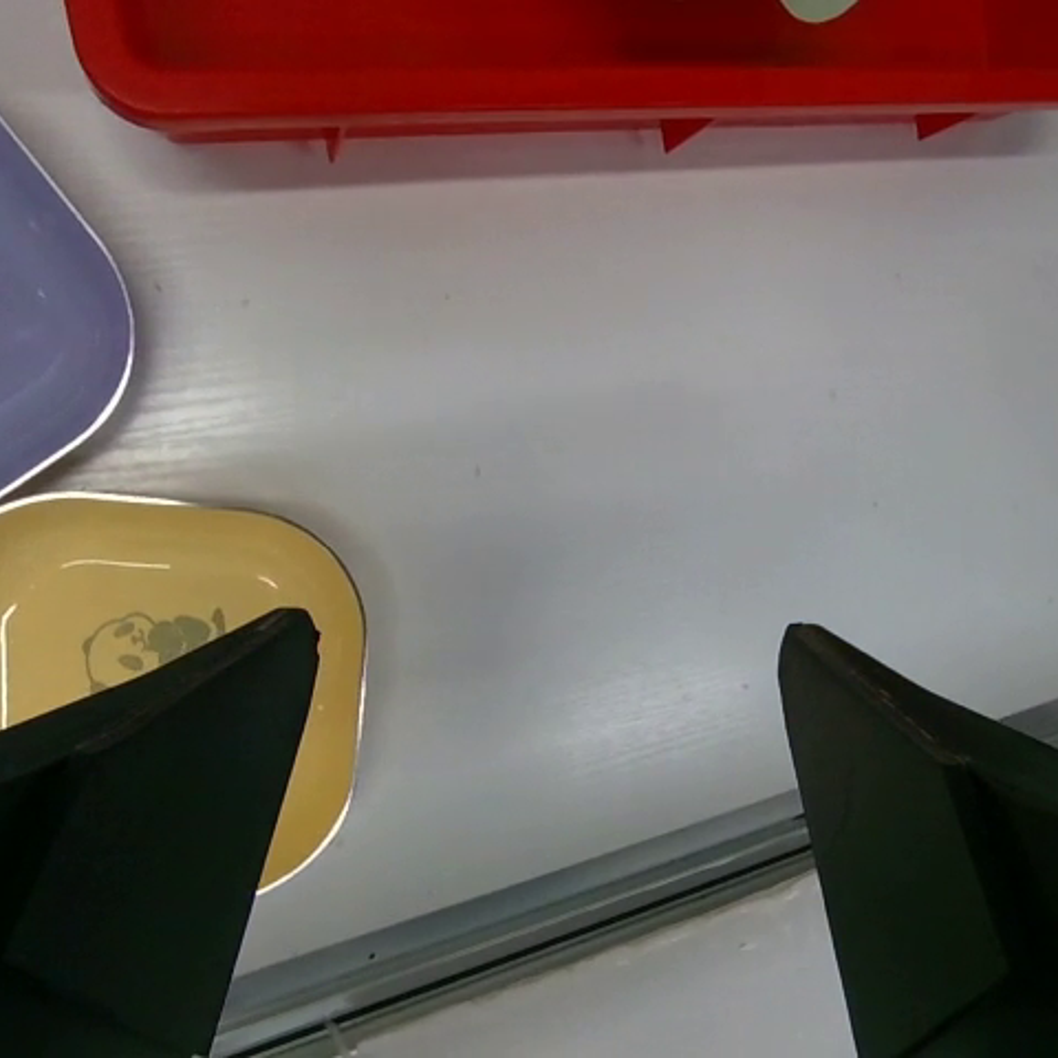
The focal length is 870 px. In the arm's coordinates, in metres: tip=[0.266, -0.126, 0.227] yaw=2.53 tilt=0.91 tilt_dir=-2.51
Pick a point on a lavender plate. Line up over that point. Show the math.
Lavender plate: at (1, 314)
Spot straight below the gripper: (356, 559)
Offset right in the picture ≈ -0.121 m
Offset up in the picture ≈ 0.087 m
Picture right, in the arm's axes = (cos(yaw), sin(yaw)) = (cos(2.53), sin(2.53)) = (-0.819, 0.574)
Picture up, in the arm's axes = (-sin(yaw), cos(yaw)) = (-0.574, -0.819)
Move = offset right · picture right + offset up · picture up = -0.121 · (-0.819, 0.574) + 0.087 · (-0.574, -0.819) = (0.049, -0.141) m
New position = tip + move = (0.266, -0.126) + (0.049, -0.141) = (0.315, -0.267) m
Length of the move = √(0.049² + (-0.141)²) = 0.149 m
Lined up before moving (within 0.02 m)? 0.149 ≥ 0.02, so no
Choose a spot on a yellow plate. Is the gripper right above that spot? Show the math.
Yellow plate: at (60, 596)
Spot straight below the gripper: (356, 559)
Offset right in the picture ≈ -0.105 m
Offset up in the picture ≈ -0.011 m
Picture right, in the arm's axes = (cos(yaw), sin(yaw)) = (cos(2.53), sin(2.53)) = (-0.819, 0.574)
Picture up, in the arm's axes = (-sin(yaw), cos(yaw)) = (-0.574, -0.819)
Move = offset right · picture right + offset up · picture up = -0.105 · (-0.819, 0.574) + (-0.011) · (-0.574, -0.819) = (0.092, -0.051) m
New position = tip + move = (0.266, -0.126) + (0.092, -0.051) = (0.358, -0.177) m
Length of the move = √(0.092² + (-0.051)²) = 0.105 m
Lined up (within 0.02 m)? 0.105 ≥ 0.02, so no
